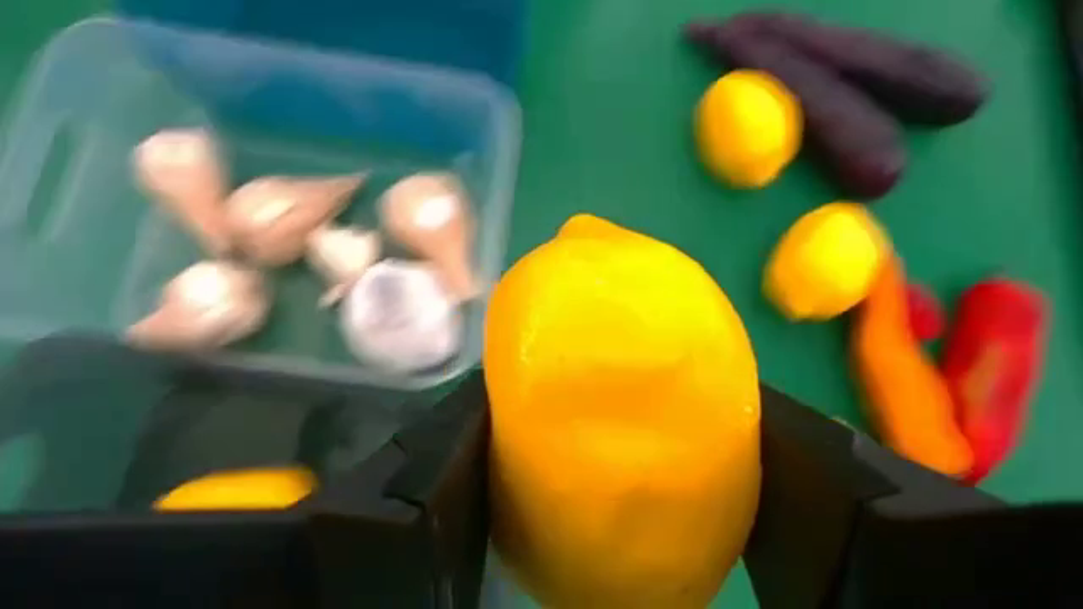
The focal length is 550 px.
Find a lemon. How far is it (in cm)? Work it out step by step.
Position in the image: (750, 119)
Edge pixels: (709, 89), (784, 164)
Size in pixels = √((784 - 709)² + (164 - 89)²) = 106 px
Actual size ≈ 6.3 cm
Distance from the camera = focal length × actual size / size in pixels = 550 × 6.3 / 106 = 32.7 cm
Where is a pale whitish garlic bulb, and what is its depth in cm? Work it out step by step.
Position in the image: (215, 301)
Edge pixels: (197, 264), (197, 349)
Size in pixels = 349 - 264 = 85 px
Actual size ≈ 3.9 cm
Distance from the camera = focal length × actual size / size in pixels = 550 × 3.9 / 85 = 25.2 cm
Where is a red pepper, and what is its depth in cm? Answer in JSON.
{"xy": [994, 347], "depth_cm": 30.8}
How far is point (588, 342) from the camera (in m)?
0.08
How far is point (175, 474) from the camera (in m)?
0.26
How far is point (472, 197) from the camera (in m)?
0.31
